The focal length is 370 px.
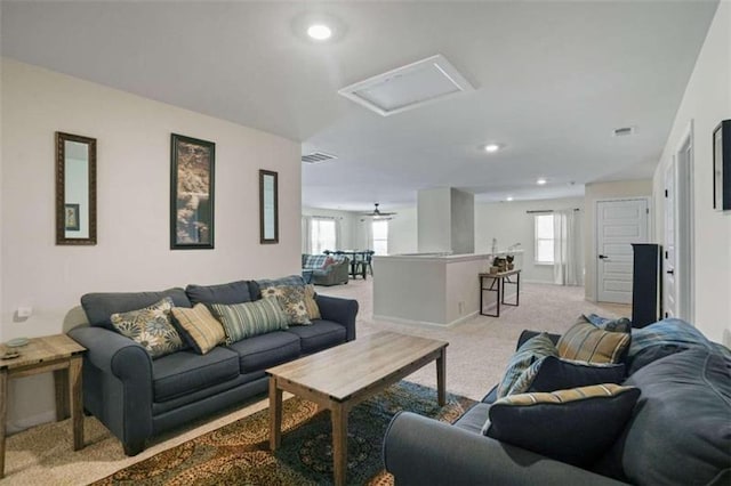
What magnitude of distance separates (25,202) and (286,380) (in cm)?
203

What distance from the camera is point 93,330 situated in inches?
91.9

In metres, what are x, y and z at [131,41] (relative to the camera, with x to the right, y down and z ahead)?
(-1.33, -1.15, 2.09)

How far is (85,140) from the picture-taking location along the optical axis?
8.50 feet

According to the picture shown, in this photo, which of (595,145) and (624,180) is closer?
(595,145)

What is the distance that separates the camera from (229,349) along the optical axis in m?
2.59

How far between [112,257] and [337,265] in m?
7.26

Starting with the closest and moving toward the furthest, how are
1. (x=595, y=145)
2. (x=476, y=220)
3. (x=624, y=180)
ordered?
(x=595, y=145) < (x=624, y=180) < (x=476, y=220)

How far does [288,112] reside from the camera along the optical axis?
3234mm

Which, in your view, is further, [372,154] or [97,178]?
[372,154]

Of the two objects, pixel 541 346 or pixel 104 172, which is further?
pixel 104 172

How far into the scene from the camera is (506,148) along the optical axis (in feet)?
14.3

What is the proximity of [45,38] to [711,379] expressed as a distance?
11.1ft

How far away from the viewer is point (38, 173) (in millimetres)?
2391

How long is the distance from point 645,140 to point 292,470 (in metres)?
4.78

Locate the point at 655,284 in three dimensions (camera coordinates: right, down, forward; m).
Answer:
(3.14, 0.45, 3.98)

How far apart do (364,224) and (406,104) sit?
10.2m

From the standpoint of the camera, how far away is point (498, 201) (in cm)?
1048

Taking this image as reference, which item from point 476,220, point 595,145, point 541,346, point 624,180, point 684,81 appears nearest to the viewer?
point 541,346

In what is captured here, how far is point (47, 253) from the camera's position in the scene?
2424 millimetres

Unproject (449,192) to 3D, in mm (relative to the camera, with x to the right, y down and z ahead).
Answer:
(1658, -1004, 7254)

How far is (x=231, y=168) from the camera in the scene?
3.55m

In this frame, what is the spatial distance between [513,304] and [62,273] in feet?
21.5
